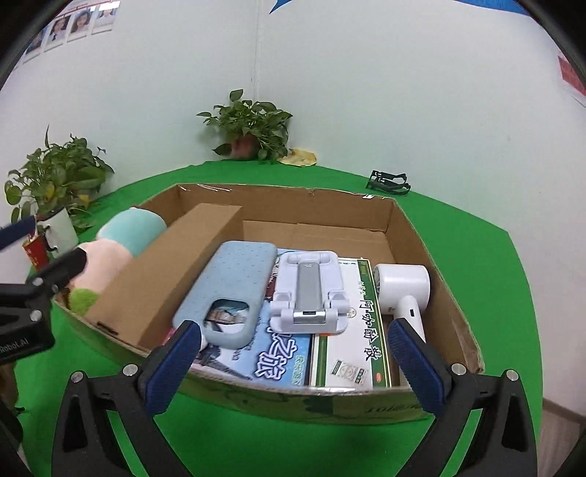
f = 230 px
* **the blue phone case seen at (x=234, y=286) camera depth (centimetres):** 22.3
* **depth of the cardboard box seen at (x=374, y=400) (centimetres):** 10.8
* **the plush toy seen at (x=110, y=253) vs the flat green-edged box seen at (x=348, y=352) nearer camera:** flat green-edged box
* **range to the white hair dryer seen at (x=405, y=290) (centimetres):** 21.0
* **deeper of the white phone stand seen at (x=310, y=294) and the surface at (x=351, y=217):** surface at (x=351, y=217)
* **depth excess of the surface at (x=233, y=294) over the surface at (x=205, y=397) (centimetres):** 6.7
* **Euclidean distance the cardboard box seen at (x=374, y=400) to the white hair dryer seen at (x=405, y=290) (centimetres):** 13.0
* **depth reading for the surface at (x=203, y=354) (centimetres):** 16.4
